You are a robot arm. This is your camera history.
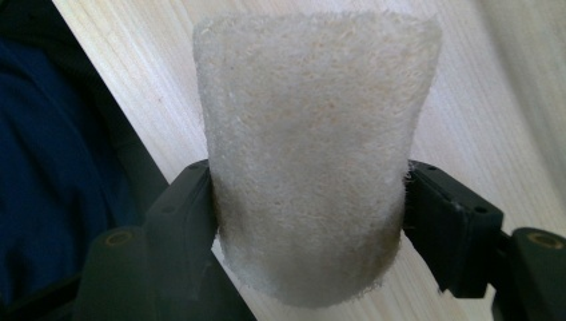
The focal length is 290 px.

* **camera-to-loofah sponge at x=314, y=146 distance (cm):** 6
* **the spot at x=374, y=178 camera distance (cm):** 7
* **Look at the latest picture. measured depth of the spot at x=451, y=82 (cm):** 13
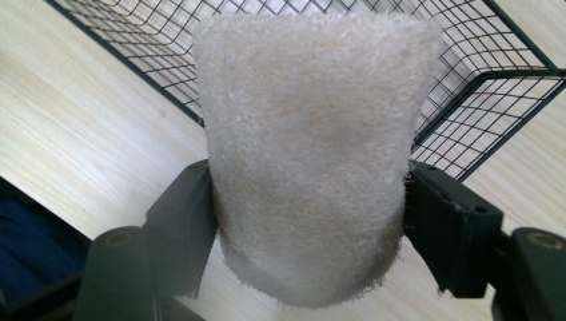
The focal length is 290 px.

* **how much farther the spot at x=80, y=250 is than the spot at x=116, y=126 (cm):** 9
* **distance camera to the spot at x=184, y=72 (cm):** 24
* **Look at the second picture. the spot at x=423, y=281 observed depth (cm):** 27
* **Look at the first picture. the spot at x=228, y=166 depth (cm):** 7
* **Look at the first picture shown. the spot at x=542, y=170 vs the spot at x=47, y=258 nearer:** spot at x=542, y=170
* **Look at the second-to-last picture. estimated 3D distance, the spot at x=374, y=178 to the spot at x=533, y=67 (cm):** 11
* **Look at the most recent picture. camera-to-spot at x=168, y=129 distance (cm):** 25
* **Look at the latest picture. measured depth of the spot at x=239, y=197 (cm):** 7
